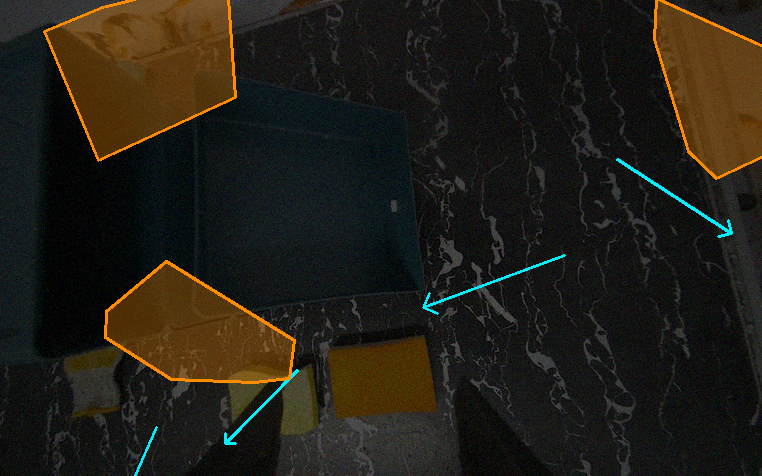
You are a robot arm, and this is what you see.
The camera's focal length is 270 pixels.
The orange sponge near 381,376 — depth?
About 11.7 inches

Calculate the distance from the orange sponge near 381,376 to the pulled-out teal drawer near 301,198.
About 8.0 inches

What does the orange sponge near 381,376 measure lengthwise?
About 4.5 inches

